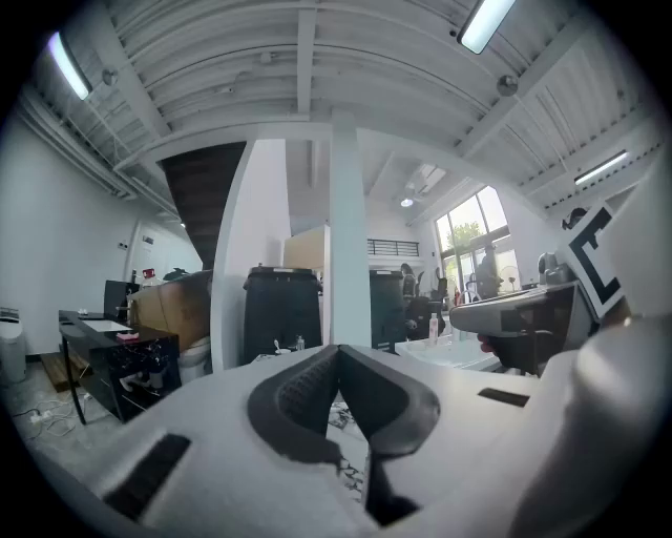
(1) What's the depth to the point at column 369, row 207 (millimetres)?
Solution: 6155mm
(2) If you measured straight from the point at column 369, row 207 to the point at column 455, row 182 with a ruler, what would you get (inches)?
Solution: 133.3in
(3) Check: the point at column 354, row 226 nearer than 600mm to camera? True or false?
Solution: false
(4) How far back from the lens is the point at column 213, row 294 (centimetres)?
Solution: 96.3cm
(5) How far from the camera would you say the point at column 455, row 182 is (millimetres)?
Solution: 4391mm
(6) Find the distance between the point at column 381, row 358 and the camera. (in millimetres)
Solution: 84mm
